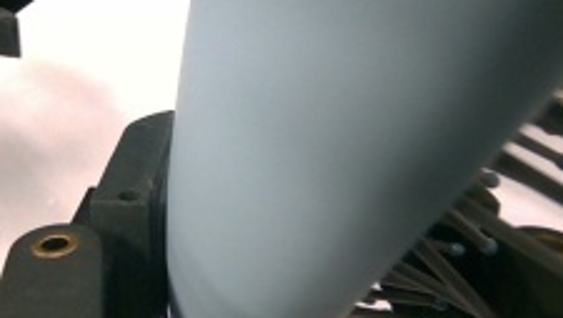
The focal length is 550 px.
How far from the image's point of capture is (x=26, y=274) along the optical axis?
6.4 cm

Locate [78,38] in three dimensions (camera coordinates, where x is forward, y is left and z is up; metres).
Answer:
(0.395, 0.153, 0.091)

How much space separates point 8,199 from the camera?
303mm

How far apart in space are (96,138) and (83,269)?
264 millimetres

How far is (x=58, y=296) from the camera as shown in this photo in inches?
2.41

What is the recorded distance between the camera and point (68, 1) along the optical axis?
439 mm

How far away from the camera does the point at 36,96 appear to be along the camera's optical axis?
0.363 meters

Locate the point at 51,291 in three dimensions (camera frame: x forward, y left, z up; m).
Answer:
(0.062, 0.027, -0.016)

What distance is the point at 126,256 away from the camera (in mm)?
77

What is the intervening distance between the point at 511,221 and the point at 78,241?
18.5 cm

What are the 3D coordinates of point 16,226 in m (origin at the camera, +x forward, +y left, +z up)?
(0.287, 0.146, -0.037)

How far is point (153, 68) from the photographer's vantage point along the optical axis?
34.3 cm

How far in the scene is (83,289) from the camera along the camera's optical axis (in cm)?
6.3

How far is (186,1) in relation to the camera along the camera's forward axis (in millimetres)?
384

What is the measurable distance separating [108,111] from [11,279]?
279mm
